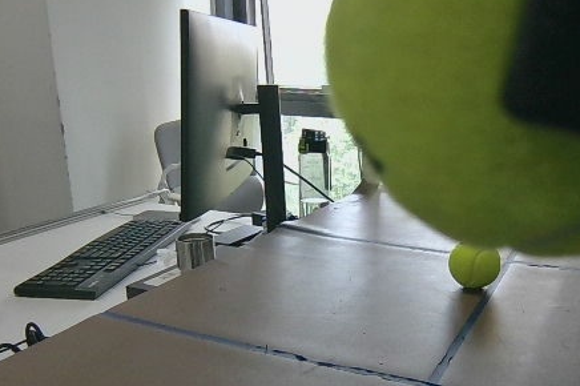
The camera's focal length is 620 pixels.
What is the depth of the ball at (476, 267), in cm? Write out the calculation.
True size ≈ 6.5 cm
Endpoints: (449, 263), (499, 272)
Size in the image = √((499 − 449)² + (272 − 263)²) = 51 px
Distance from the camera = focal length × true size ÷ size in the image = 620 × 6.5 ÷ 51 = 79.0 cm
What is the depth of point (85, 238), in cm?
134.1
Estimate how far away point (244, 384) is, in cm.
57.4
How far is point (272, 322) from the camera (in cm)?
70.4
